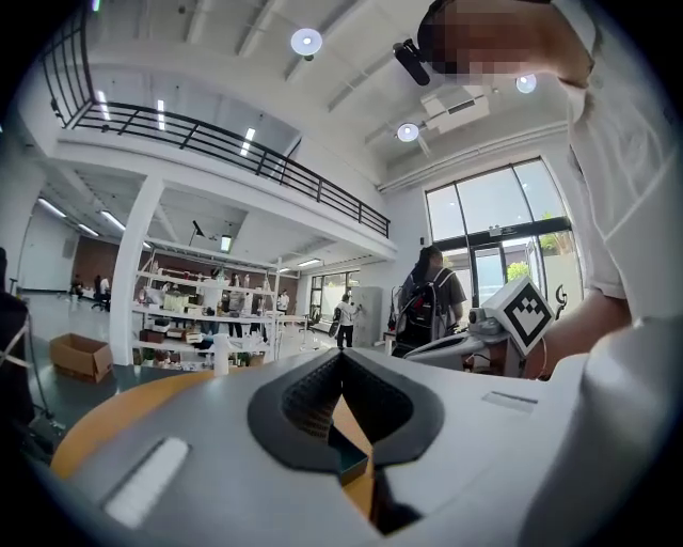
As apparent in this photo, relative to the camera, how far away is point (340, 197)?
3582 millimetres

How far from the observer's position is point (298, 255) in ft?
16.463

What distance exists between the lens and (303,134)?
3.081 meters

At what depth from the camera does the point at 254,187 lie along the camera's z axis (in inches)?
80.97

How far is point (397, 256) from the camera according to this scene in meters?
4.577

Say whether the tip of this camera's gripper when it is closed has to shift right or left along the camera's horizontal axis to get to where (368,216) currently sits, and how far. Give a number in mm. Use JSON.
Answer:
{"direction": "right", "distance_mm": 777}

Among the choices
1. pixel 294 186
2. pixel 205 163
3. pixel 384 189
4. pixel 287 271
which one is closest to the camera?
pixel 205 163

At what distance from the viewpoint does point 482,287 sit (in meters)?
3.075

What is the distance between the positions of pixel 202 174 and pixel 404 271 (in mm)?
4757

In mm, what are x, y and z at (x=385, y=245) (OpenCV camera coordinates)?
(1207, -713, 4277)

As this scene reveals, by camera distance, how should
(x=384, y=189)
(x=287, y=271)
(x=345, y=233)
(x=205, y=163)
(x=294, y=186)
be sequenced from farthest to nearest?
(x=287, y=271) → (x=384, y=189) → (x=345, y=233) → (x=294, y=186) → (x=205, y=163)

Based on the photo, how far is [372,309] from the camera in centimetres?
447.3

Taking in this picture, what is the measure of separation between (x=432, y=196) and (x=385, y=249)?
7.412 ft

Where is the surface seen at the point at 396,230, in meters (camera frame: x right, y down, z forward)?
(1.686, -1.261, 4.725)

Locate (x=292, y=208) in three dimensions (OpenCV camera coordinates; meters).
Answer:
(-0.807, -1.041, 2.530)

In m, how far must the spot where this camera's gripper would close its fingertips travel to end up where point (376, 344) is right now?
4.691

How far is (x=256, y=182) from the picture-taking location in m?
2.040

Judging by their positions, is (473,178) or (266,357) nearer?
(266,357)

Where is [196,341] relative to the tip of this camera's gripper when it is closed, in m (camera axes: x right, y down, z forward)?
(-1.878, 0.855, 1.468)

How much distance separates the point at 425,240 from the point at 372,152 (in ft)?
10.836

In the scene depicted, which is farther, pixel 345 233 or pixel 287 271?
pixel 287 271

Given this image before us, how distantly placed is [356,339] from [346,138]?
5925 mm

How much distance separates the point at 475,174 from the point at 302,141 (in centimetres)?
463.4

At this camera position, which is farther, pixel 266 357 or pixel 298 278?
pixel 298 278

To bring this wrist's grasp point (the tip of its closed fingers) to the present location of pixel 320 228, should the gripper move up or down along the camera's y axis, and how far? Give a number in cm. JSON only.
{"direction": "up", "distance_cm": 84.9}

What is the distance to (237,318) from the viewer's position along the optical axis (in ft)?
6.168

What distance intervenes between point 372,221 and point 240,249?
4088 mm
